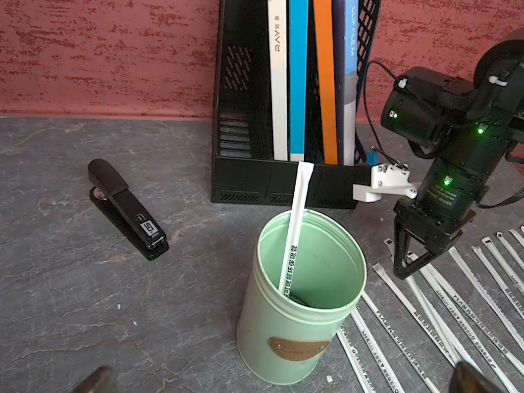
From the camera's view, which of the two is not the leftmost: the mint-green cup located at (x=288, y=331) or the black stapler located at (x=109, y=195)? Answer: the mint-green cup
Sweeping your eyes across this photo in one direction, from which side, right or left, should you start so that the mint-green cup located at (x=288, y=331) is seen before the black stapler located at (x=109, y=195)? Answer: right
If the items were listed from top to bottom as they appear in the image, would the black stapler located at (x=109, y=195) come after the mint-green cup located at (x=288, y=331)? Answer: no
If you convert top-origin pixel y to y-up coordinates using y' = height - y, which has the larger y', the mint-green cup located at (x=288, y=331) or the black stapler located at (x=109, y=195)? Answer: the black stapler
